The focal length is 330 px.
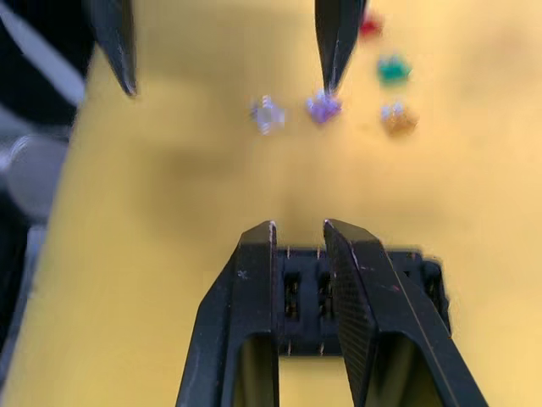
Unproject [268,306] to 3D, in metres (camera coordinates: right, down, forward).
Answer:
(-0.001, 0.020, 0.063)

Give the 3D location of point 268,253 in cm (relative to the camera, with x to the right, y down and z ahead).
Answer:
(-0.1, 1.2, 7.6)

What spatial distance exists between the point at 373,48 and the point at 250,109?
0.312ft

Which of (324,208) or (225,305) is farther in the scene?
(324,208)

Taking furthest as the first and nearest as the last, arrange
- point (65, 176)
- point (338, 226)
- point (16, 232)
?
point (16, 232) → point (65, 176) → point (338, 226)

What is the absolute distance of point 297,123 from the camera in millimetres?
194

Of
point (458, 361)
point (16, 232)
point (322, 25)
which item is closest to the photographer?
point (458, 361)

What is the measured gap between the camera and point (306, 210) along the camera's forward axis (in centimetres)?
17.5

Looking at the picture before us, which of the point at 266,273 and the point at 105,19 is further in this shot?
the point at 105,19

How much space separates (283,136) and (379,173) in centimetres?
5.8

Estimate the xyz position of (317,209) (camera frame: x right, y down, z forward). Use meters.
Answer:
(0.024, 0.005, 0.176)

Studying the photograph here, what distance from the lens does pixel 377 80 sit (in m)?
0.209

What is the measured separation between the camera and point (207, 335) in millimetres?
61

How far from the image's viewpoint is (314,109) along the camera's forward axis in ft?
0.646

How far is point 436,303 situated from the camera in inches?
5.26

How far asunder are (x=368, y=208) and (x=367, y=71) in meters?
0.092

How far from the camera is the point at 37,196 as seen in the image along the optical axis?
34.1 centimetres

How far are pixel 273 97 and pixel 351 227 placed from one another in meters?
0.130

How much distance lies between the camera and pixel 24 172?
328 mm

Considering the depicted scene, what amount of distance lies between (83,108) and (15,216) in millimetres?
217

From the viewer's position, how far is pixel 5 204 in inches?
12.60

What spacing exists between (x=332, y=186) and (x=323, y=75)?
0.231 feet
